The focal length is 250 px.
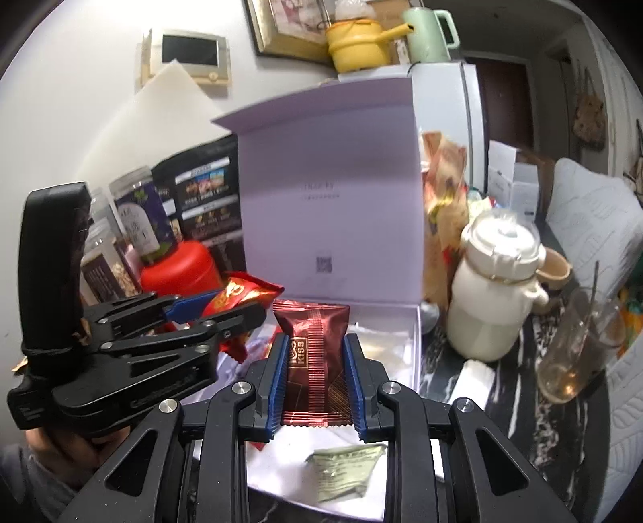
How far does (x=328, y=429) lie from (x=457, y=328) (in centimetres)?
17.6

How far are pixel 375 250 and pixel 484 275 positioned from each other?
0.119m

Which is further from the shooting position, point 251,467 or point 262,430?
point 251,467

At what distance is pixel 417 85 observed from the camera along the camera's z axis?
23.71 inches

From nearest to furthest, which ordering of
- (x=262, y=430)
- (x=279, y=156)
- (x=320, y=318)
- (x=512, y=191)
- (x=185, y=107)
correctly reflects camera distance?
1. (x=262, y=430)
2. (x=320, y=318)
3. (x=279, y=156)
4. (x=185, y=107)
5. (x=512, y=191)

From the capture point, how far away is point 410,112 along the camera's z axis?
0.207m

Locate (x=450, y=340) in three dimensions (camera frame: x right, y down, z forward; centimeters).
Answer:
(15.9, 7.8, 25.6)

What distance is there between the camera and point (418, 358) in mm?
205

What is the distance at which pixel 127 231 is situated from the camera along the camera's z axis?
0.746 feet

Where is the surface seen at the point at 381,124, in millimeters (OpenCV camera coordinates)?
(70, -160, 222)

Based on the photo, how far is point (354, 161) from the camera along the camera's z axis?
24.4 centimetres

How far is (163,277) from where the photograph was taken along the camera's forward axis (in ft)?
0.787

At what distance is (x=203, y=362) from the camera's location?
0.330 feet

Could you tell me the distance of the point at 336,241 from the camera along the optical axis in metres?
0.273

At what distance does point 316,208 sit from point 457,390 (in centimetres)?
24.7

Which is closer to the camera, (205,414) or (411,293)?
(205,414)

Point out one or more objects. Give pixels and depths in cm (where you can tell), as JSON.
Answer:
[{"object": "dark maroon packet", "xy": [314, 342], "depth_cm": 11.5}, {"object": "small pale green sachet", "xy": [345, 471], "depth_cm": 16.0}, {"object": "glass", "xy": [574, 350]}, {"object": "dark marble tabletop", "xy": [514, 406]}, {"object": "cream ceramic jar", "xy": [494, 297], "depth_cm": 18.3}]

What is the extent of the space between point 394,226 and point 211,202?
23.8cm
